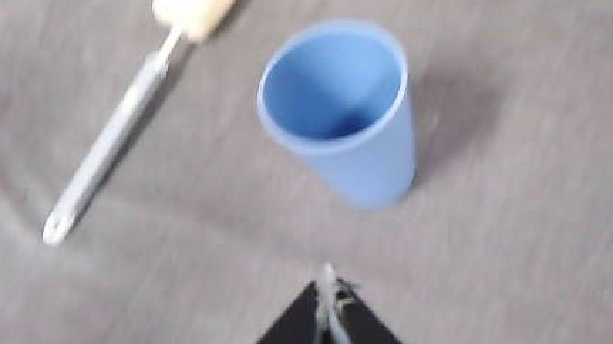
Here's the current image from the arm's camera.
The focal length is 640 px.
[request] aim check on the cup, tolerance 2cm
[reply] No.
[request] What's the along-axis gap between the gripper tips and the cup (centimetres)? Tell me briefly.
[reply] 28.3cm forward.
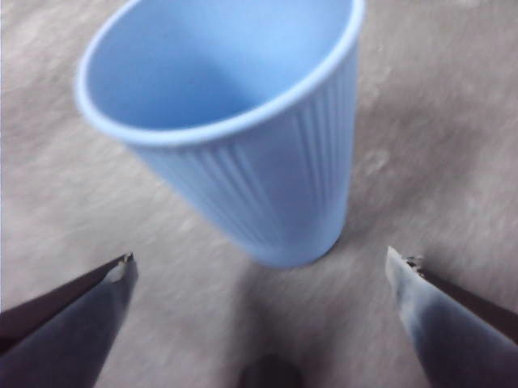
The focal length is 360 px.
[request] What's the along-axis gap between the gripper tips and the cup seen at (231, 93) (centimetres)? Tell me briefly.
[reply] 4.9cm forward.
